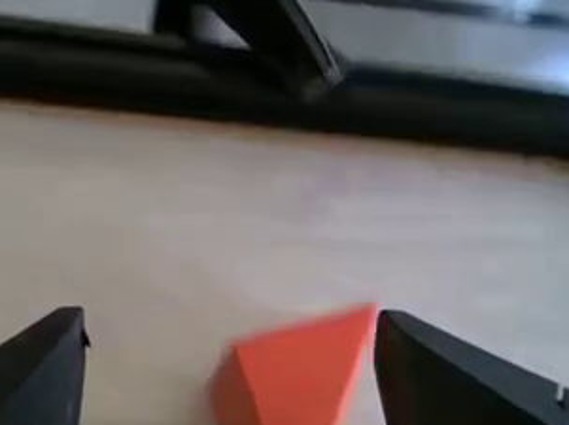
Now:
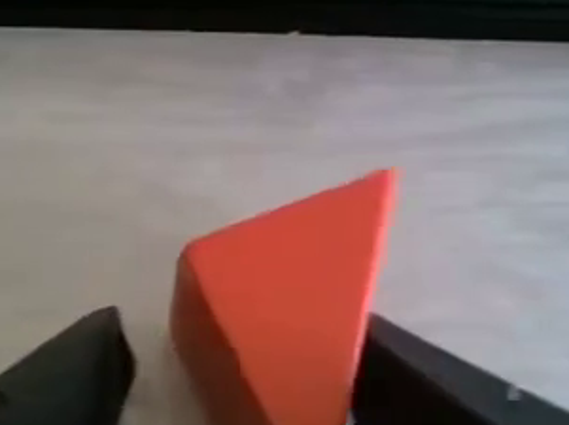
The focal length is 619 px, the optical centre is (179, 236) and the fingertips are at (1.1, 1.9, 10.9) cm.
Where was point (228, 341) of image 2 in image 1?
[257, 414]
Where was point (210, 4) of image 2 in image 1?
[242, 108]
